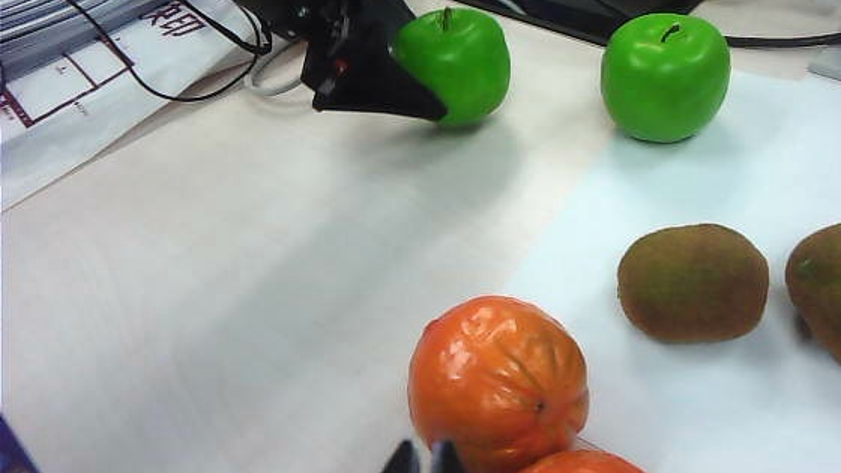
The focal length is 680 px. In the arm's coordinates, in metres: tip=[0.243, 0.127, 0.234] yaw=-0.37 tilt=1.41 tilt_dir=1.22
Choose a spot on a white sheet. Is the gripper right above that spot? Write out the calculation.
White sheet: pixel (781, 425)
Going straight down, the gripper lands: below the image
Error right in the image ≈ 0.108 m
Error up in the image ≈ 0.115 m
Image right, in the arm's axes = (cos(yaw), sin(yaw)) = (cos(-0.37), sin(-0.37)) = (0.932, -0.362)
Image up, in the arm's axes = (-sin(yaw), cos(yaw)) = (0.362, 0.932)
Move = error right × image right + error up × image up = 0.108 × (0.932, -0.362) + 0.115 × (0.362, 0.932) = (0.142, 0.068) m
New position = tip + move = (0.243, 0.127) + (0.142, 0.068) = (0.385, 0.195) m
Distance to move = √(0.142² + 0.068²) = 0.157 m
Lined up (within 0.02 m)? 0.157 ≥ 0.02, so no
